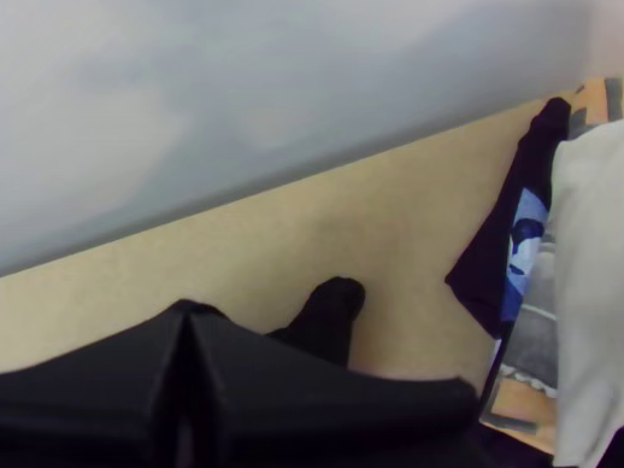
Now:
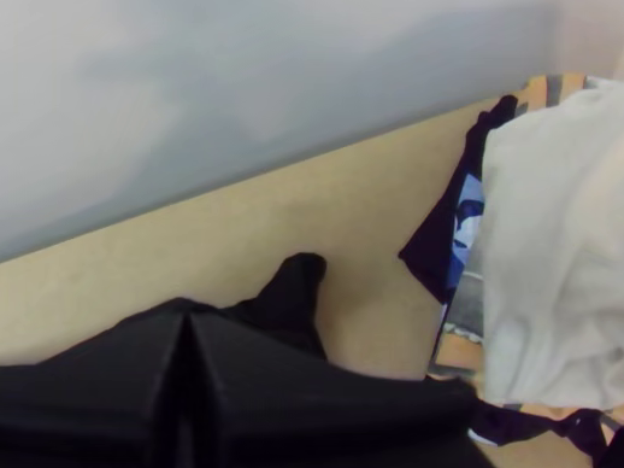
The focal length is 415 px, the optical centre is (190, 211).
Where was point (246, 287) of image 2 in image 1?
[273, 315]
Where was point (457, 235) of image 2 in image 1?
[512, 260]
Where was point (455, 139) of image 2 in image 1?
[502, 147]
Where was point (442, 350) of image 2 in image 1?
[499, 397]
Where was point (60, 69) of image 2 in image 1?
[60, 64]
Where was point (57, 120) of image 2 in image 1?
[58, 122]
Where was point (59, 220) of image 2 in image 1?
[63, 231]
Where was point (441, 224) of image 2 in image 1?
[494, 247]
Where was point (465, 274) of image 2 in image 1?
[526, 308]
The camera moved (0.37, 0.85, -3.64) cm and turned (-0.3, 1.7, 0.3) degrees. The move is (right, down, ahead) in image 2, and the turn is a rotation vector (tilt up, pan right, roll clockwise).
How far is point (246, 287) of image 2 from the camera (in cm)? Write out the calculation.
In image 1: (273, 315)
Lens distortion: small
With the camera's turn undone = (273, 315) rotated by (0.3, -1.7, -0.3) degrees = (261, 312)
Disparity in y = 312 − 287 = 25 px
Pixels from centre = 312 − 211 = 101 px
Depth = (focal length × move down − pixels from centre × move ahead) / disparity = (415 × 0.85 − 101 × (-3.64)) / 25 = (352.75 − (-367.64)) / 25 = 720.39 / 25 = 28.8 cm
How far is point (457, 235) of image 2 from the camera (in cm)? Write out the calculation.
In image 1: (512, 260)
Lens distortion: too large to triangulate
Depth ≈ 20.3 cm
